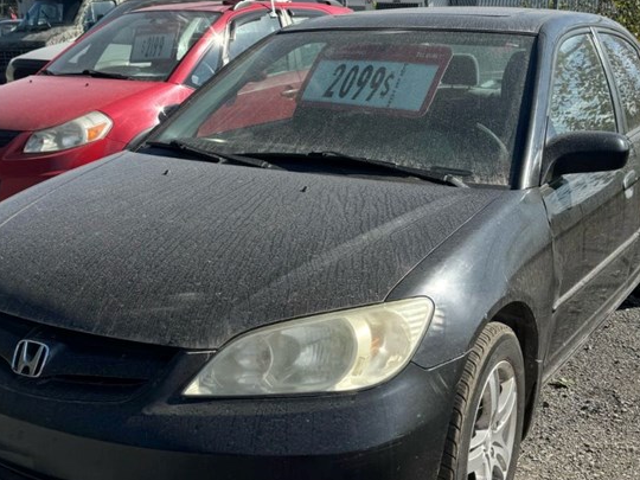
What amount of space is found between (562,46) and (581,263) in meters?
0.92

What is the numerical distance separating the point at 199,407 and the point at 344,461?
37cm

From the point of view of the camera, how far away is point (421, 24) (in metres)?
3.61

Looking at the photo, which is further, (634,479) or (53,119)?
(53,119)

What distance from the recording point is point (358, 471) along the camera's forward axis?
2063mm

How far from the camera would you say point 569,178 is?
3.18 meters

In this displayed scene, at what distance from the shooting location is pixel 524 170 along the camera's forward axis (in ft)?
9.62

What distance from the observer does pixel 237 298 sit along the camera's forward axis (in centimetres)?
228

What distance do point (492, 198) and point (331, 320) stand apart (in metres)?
0.86

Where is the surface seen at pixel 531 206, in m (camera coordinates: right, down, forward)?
(0.70, -0.11, 2.85)

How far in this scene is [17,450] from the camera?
2.23 metres

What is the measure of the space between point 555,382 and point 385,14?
182 cm

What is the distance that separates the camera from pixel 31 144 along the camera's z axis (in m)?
5.49

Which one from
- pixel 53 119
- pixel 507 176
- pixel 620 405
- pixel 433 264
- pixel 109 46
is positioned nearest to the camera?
pixel 433 264

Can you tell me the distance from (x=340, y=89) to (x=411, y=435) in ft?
5.63

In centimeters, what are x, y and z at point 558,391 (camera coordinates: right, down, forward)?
(104, 66, 376)

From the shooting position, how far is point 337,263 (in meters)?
2.39

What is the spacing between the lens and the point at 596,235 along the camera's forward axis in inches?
133

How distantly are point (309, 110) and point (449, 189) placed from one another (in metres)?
0.81

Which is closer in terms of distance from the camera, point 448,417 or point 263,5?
point 448,417

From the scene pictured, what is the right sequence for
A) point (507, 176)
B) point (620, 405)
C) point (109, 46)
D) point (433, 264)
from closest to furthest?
point (433, 264) → point (507, 176) → point (620, 405) → point (109, 46)

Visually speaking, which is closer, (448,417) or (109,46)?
(448,417)

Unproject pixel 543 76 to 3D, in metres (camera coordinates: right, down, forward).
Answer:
(0.84, -0.62, 3.23)
